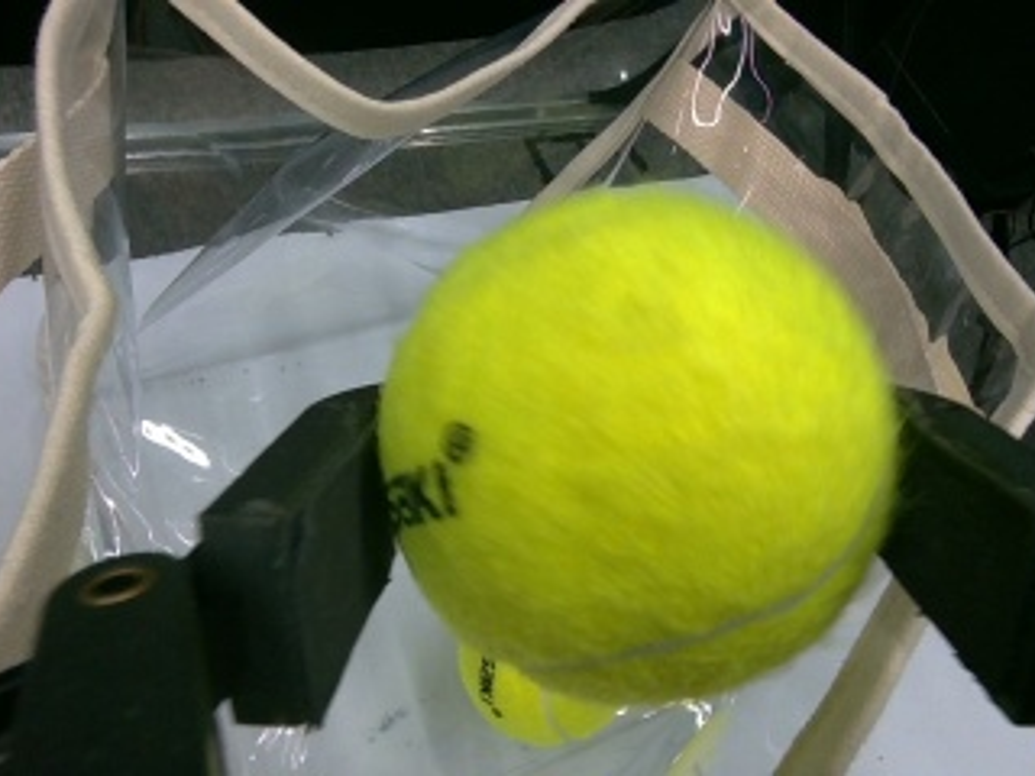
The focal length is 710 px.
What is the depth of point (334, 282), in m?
0.337
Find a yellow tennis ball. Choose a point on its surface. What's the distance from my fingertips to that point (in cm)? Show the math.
Where the fingertips would meet: at (627, 427), depth ≈ 11.2 cm
Yellow tennis ball: at (541, 719), depth ≈ 22.9 cm
Ahead = object depth - fingertip depth = 22.9 - 11.2 = 11.7 cm
Right of the fingertips ≈ -1.8 cm
Down from the fingertips ≈ 10.2 cm
Straight-line distance = √(ahead² + right² + down²) = √(11.7² + (-1.8)² + 10.2²) = 15.6 cm
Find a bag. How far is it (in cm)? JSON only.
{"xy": [169, 354], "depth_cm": 30.4}
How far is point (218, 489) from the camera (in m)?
0.287
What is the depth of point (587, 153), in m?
0.287
